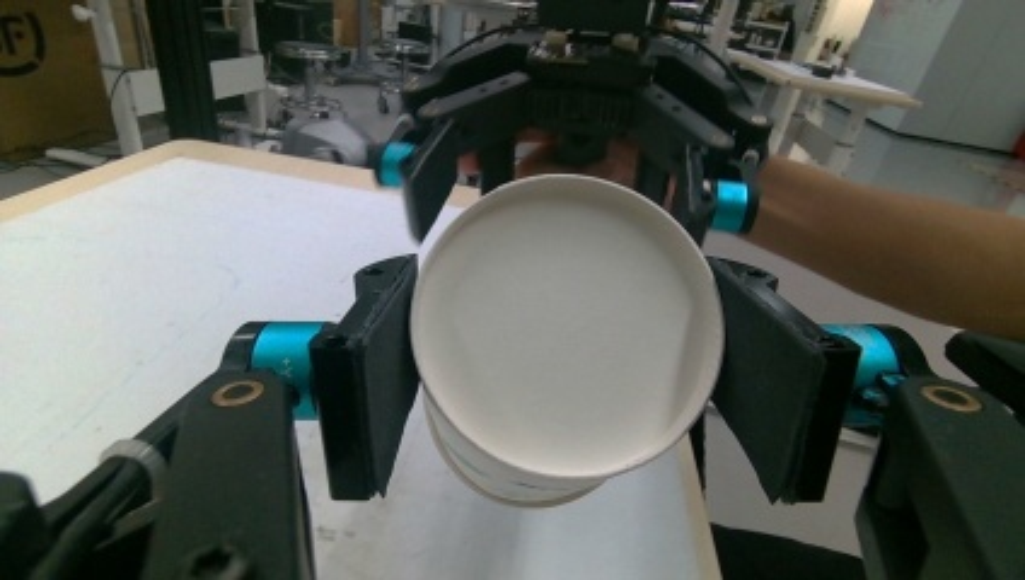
Question: Jaw opening for the paper cup at pixel 566,320, in millimeters?
Answer: 50 millimeters

Question: Tell me the distance from the viewpoint to the paper cup at pixel 566,320. [millimeters]
Answer: 87 millimeters

